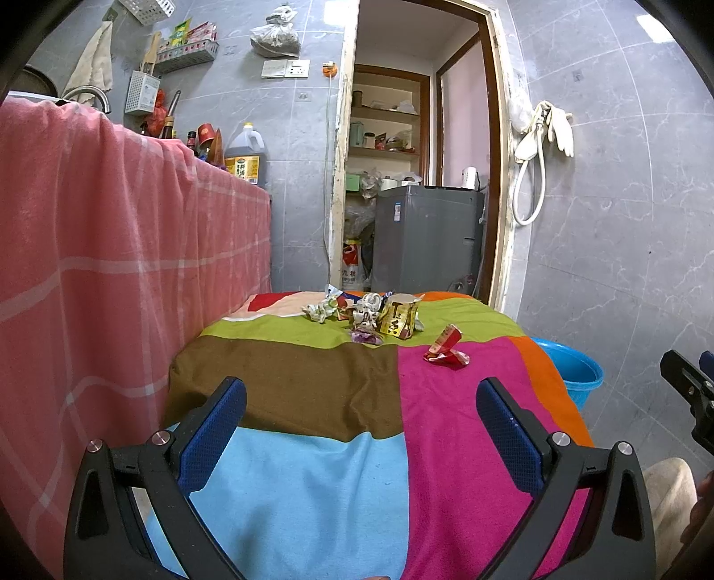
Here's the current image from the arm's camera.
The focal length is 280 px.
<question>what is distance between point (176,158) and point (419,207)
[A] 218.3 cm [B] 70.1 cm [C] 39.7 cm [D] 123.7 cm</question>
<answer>D</answer>
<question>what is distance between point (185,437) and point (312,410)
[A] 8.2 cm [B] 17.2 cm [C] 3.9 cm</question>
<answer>B</answer>
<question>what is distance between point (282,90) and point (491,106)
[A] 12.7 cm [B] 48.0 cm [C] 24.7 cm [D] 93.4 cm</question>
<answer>D</answer>
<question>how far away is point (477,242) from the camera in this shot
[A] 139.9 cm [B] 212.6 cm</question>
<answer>A</answer>
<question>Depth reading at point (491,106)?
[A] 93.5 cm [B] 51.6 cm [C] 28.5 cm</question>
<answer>A</answer>
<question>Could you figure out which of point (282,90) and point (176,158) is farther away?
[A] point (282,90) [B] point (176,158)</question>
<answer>A</answer>
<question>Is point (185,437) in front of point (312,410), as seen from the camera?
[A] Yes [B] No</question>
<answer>A</answer>
